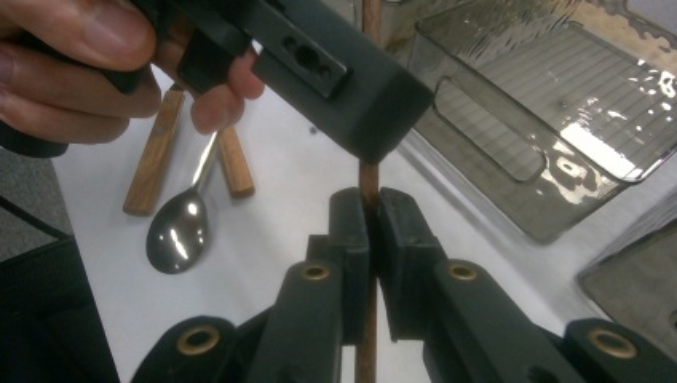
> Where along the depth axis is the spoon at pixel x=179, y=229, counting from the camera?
Depth: 8.4 inches.
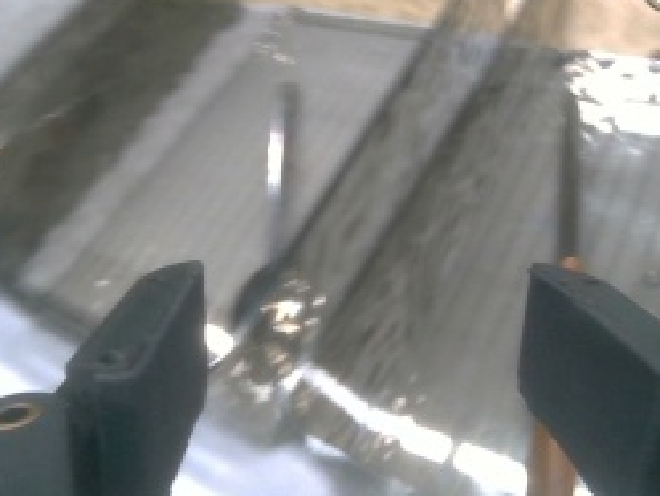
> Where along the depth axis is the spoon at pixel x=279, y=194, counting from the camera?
Depth: 11.5 inches.
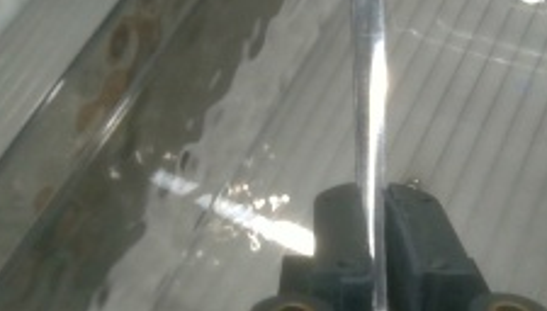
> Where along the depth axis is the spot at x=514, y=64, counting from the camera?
Depth: 8.9 inches.
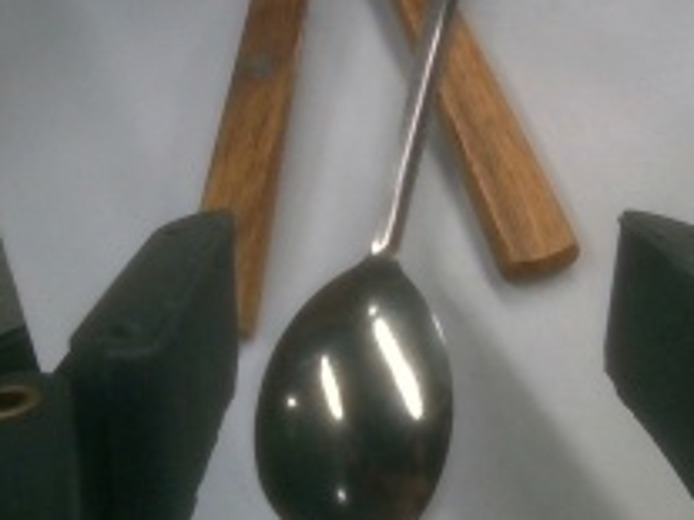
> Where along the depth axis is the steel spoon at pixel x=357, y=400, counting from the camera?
Depth: 4.7 inches.
